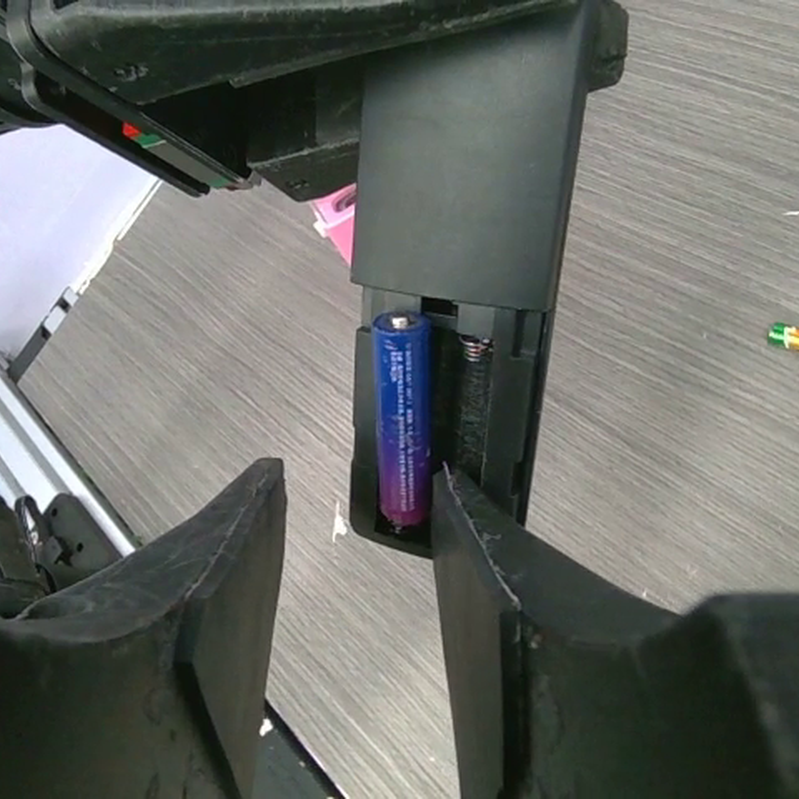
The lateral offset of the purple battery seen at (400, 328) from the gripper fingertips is 8mm to the right.
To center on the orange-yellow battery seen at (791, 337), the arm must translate right.
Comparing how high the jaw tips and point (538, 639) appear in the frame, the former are higher.
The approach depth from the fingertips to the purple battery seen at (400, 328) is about 7mm.
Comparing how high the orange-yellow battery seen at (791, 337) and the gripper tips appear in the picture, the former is higher.
